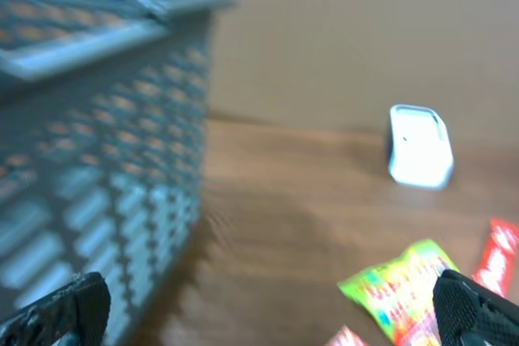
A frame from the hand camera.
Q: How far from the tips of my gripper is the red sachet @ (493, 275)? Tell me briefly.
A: My estimate: 41.6 cm.
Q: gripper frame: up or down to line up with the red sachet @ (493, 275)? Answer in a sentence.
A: You'd move down.
